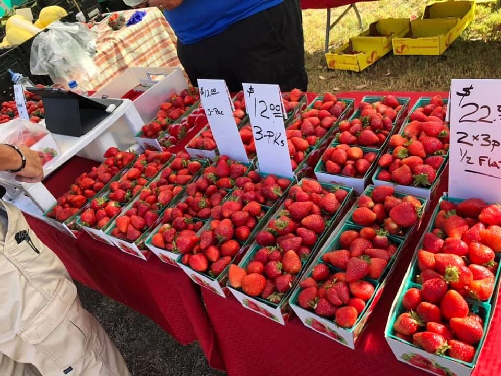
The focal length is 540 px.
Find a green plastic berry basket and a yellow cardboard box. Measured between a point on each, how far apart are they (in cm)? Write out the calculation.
Green plastic berry basket: pixel (473, 308), depth ≈ 68.9 cm
Yellow cardboard box: pixel (368, 45), depth ≈ 238.5 cm
Difference in the image plane ≈ 82.3 cm
Depth difference = 238.5 - 68.9 = 169.6 cm
Distance = √(difference in the image plane² + depth difference²) = √(82.3² + 169.6²) = 188.5 cm
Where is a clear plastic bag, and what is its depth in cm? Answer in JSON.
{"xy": [65, 54], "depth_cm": 196.3}
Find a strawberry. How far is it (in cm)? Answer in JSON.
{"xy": [467, 329], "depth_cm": 66.5}
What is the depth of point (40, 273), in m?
0.967
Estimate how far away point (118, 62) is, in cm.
222.0
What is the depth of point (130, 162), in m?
1.209
